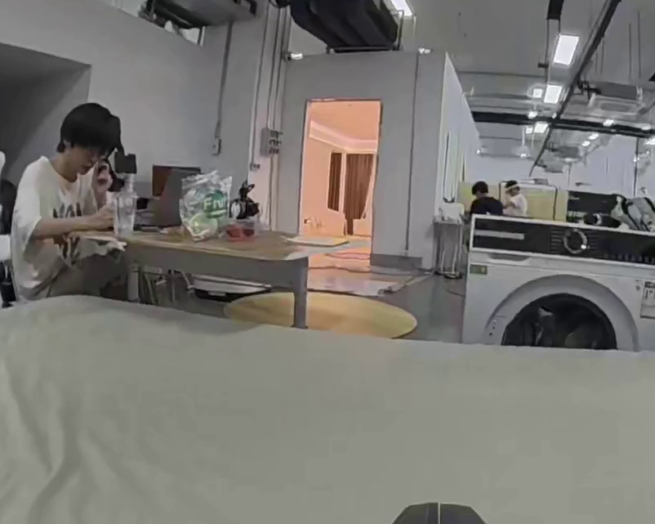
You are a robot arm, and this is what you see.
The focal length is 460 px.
Prompt: distance from camera to point 243,199?
Response: 3.93 m

Prompt: Can you tell how far point 145,152 is from the camera?
Response: 5.34 m

Prompt: Distance, point 145,152 to point 142,129?
Response: 0.27 m

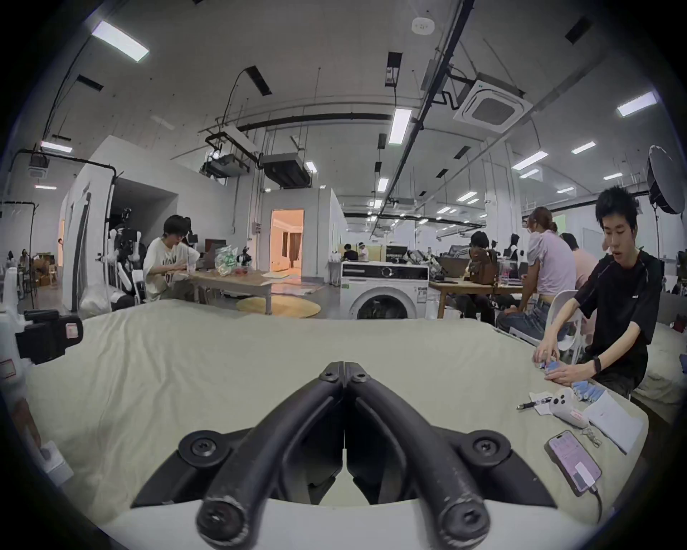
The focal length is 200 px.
Prompt: distance from camera to point 306,208?
Response: 6.13 m

Prompt: Can you tell how far point 381,163 is from the camera?
Response: 7.12 m

Prompt: Distance, point 278,213 to point 424,202?
Response: 5.69 m

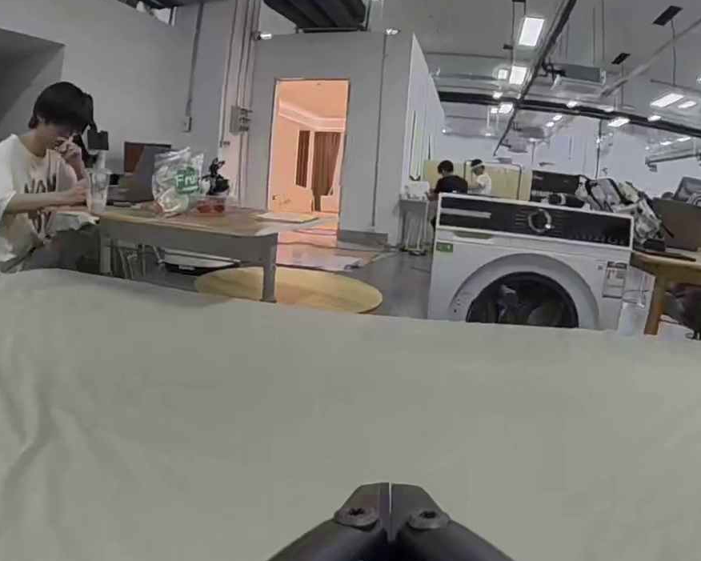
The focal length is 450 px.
Prompt: distance from camera to point 315,59?
Response: 6.00 m

Prompt: Can you tell how far point 286,511 is from the camera?
Response: 0.35 m

Prompt: Distance, point 286,511 to point 315,59?
Response: 6.58 m

